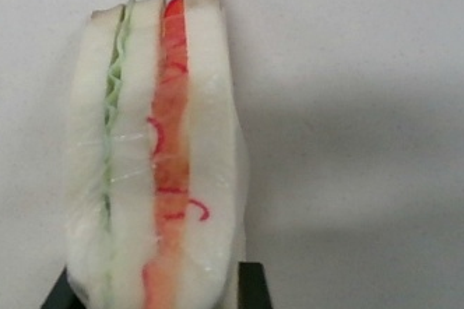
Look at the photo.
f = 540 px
Operator: Where in the image can you see the upright sandwich?
Robot: x=155, y=193
